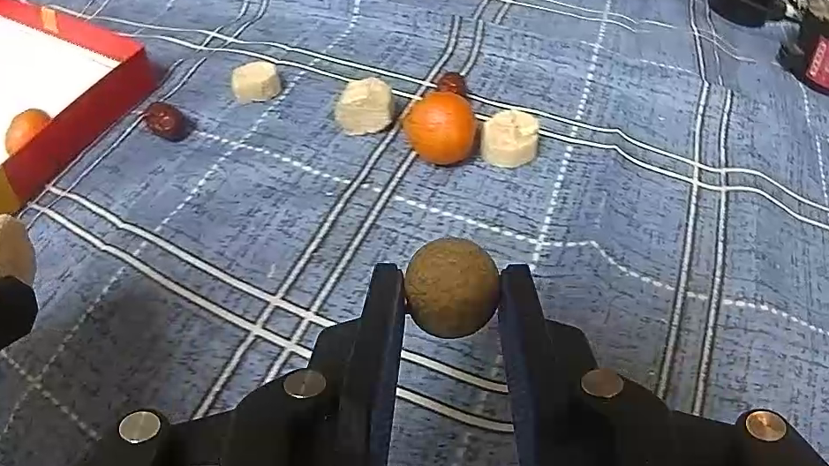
Query: distance from camera to the small brown ball? Use mm. Just the number.
Result: 107
Query: Let's figure out how wide the small brown ball is. Use mm. Just the number.
Result: 20
